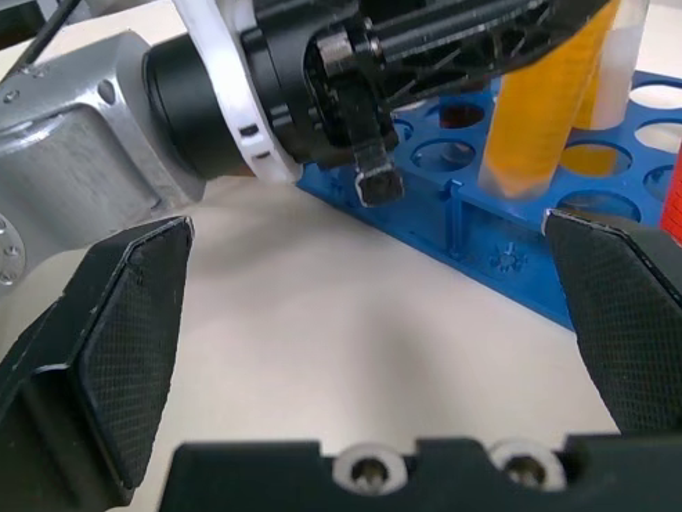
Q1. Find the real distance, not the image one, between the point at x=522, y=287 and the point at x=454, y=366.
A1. Somewhere around 4.3 cm.

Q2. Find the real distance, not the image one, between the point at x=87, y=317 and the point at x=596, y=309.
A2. Somewhere around 7.4 cm.

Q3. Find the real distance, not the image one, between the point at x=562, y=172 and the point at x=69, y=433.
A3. Somewhere around 20.0 cm.

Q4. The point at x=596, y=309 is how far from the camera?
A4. Roughly 8.8 cm.

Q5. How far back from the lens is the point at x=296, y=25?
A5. That's 14.5 cm.

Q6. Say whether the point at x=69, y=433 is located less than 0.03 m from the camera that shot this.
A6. no

